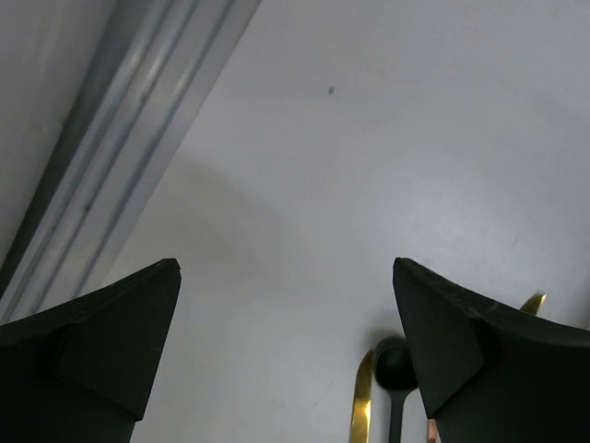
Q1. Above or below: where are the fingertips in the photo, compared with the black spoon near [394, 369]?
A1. above

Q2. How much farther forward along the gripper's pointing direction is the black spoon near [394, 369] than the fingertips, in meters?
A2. 0.022 meters

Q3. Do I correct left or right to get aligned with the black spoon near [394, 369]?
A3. right

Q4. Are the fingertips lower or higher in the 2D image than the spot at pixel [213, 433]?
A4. higher

